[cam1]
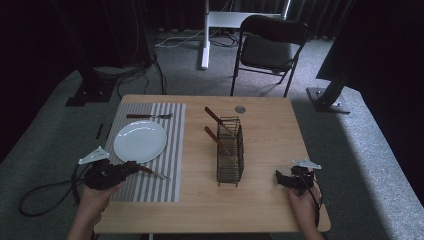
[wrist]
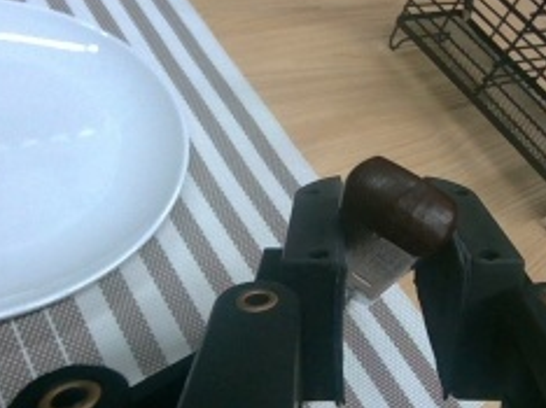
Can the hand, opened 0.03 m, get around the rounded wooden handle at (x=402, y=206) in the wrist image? Yes
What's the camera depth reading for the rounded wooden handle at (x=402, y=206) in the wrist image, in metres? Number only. 0.084
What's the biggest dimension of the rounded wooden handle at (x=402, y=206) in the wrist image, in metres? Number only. 0.019
